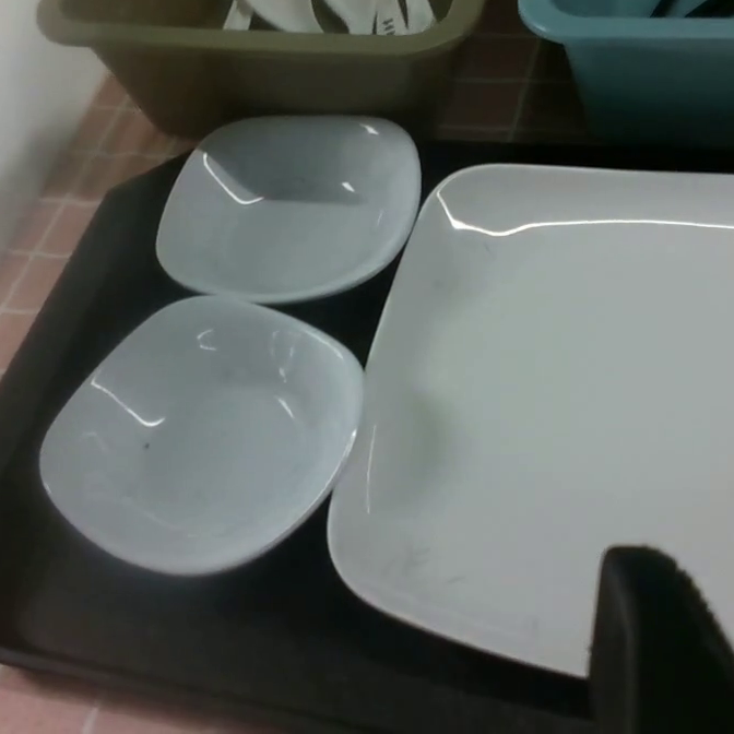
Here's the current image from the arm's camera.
### If the goal is to get the tray at (252, 642) farther from the photo's vertical midline, should I tap its left or right side?
right

### If you cut the picture in two and binned the half without the part of the tray at (252, 642), which half, right or left, did you bin?
right

